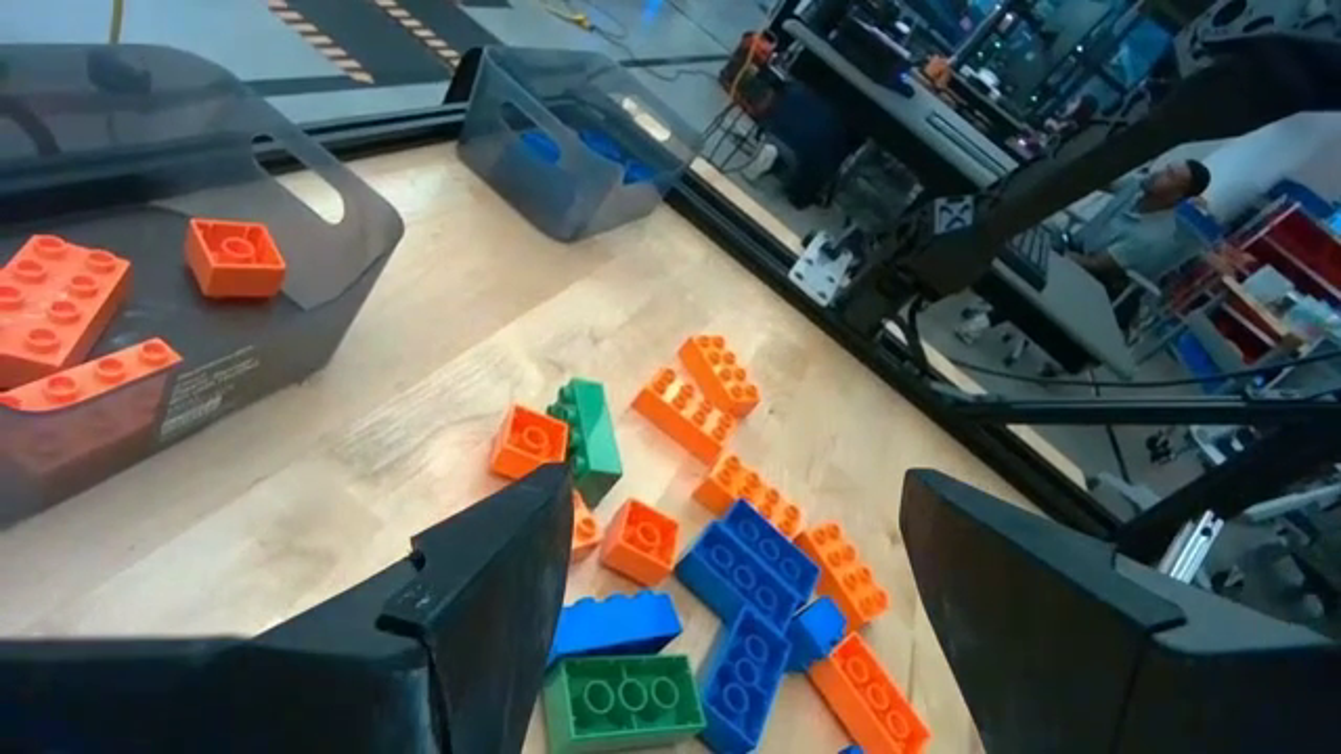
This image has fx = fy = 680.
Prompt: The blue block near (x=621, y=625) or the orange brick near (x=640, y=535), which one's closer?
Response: Should be the blue block.

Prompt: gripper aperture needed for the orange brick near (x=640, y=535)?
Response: roughly 3.6 cm

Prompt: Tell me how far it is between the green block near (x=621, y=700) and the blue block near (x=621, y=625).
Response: They're about 2.9 cm apart.

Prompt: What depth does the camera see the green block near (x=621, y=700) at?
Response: Depth: 27.7 cm.

